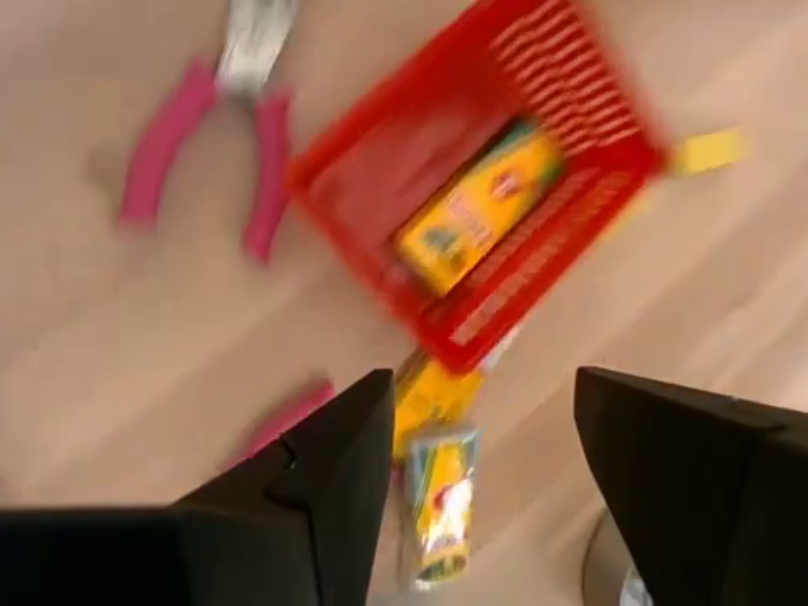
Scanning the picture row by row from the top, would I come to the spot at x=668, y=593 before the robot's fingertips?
no
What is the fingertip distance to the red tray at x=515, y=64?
about 8.1 inches
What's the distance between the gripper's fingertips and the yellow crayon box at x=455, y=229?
about 6.4 inches
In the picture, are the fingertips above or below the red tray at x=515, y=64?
below
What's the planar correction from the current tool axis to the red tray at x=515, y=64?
right 1.0 inches; up 2.7 inches
